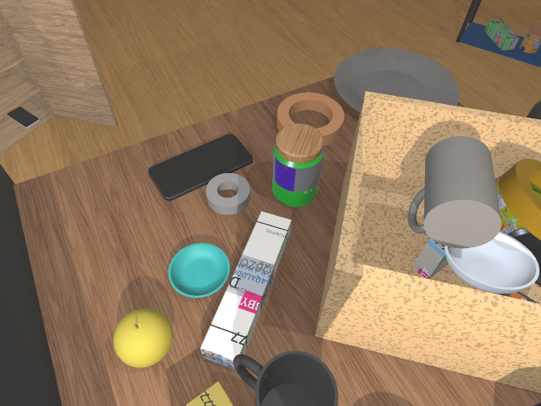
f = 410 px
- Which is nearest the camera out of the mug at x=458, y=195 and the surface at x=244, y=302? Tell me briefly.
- Looks like the mug at x=458, y=195.
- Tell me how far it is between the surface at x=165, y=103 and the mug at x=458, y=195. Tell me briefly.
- ~66.2 in
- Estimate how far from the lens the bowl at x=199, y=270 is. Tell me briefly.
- Looks like 21.6 in.
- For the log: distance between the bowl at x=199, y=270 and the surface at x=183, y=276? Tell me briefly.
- Around 0.9 in, point to point.
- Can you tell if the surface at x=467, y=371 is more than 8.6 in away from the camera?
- yes
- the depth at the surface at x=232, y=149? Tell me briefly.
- About 26.8 in from the camera.
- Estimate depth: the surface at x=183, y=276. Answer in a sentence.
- The surface at x=183, y=276 sits about 21.4 in away.
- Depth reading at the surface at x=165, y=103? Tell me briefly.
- Maybe 74.0 in.
